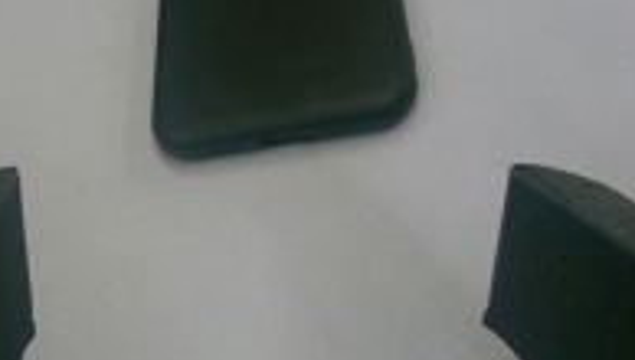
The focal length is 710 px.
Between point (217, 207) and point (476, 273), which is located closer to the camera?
point (476, 273)

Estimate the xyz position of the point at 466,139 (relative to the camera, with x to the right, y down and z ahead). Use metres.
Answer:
(0.038, -0.010, 0.194)

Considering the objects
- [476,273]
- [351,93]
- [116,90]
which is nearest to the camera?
[476,273]

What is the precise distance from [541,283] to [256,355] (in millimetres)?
89

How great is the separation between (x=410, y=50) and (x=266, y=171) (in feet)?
0.169

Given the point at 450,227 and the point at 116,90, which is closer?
the point at 450,227

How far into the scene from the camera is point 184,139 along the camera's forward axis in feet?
0.663

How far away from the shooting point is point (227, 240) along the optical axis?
0.191 meters

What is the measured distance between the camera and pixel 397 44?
20.3cm

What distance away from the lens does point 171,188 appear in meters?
0.203

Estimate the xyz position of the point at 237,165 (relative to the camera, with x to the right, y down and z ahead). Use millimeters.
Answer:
(-23, -4, 203)

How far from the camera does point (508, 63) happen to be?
205 millimetres

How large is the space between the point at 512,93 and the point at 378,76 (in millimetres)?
35

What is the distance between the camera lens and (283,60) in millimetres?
207

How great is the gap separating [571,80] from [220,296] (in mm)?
107

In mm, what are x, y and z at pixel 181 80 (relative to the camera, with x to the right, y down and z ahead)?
(-41, -30, 211)

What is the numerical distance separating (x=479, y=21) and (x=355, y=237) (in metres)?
0.076

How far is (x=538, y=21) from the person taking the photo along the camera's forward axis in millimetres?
211

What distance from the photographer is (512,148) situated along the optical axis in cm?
19.1

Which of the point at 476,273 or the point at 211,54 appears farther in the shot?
the point at 211,54

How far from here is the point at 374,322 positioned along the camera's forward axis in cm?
17.2

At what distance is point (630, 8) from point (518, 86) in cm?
3.8

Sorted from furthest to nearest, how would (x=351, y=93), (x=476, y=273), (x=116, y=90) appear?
(x=116, y=90), (x=351, y=93), (x=476, y=273)
